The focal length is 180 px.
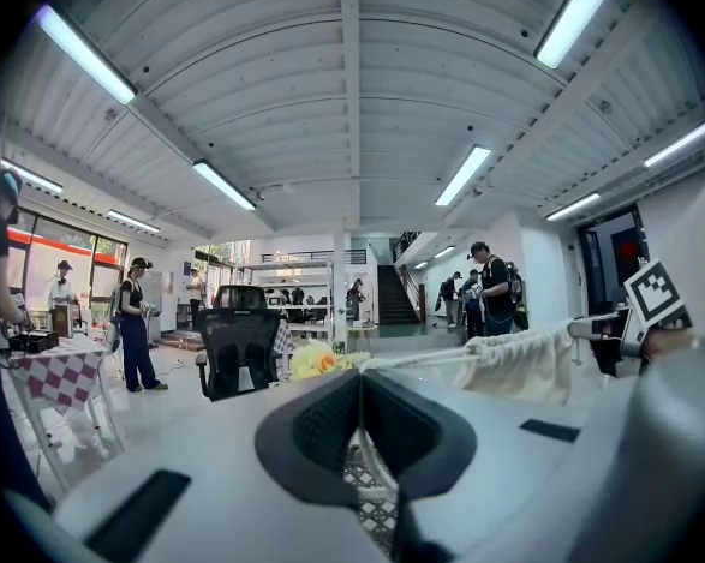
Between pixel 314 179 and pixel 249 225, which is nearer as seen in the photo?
pixel 314 179

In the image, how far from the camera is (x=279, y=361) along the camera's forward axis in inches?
114.47

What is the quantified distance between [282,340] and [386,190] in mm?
2808

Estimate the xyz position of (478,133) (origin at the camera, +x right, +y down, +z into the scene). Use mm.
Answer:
(1454, -1729, 1477)

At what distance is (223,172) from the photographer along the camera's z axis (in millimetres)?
2039

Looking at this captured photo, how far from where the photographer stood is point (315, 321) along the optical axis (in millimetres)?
3936

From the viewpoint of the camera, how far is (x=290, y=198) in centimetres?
292.6

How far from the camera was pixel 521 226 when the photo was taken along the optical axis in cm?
284.7

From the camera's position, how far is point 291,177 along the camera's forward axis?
93.70 inches

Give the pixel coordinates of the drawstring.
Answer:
[420,358]

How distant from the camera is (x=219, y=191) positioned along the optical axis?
2.419 m

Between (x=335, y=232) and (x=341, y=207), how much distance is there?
0.670m

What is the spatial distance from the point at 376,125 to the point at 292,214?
2.422 m

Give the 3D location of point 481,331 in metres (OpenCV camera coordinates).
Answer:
(2.874, 1.142, 3.457)

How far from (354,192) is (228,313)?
240.4 cm

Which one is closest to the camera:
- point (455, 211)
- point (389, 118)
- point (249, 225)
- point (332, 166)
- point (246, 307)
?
point (246, 307)

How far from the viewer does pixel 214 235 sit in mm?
3776

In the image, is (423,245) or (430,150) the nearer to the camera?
(430,150)

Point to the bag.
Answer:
(523, 358)
